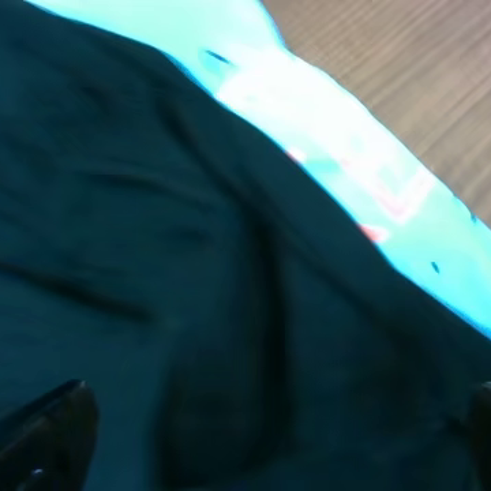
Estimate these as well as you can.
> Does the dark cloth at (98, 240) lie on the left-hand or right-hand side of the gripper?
left
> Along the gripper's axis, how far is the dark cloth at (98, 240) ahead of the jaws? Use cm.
11.9
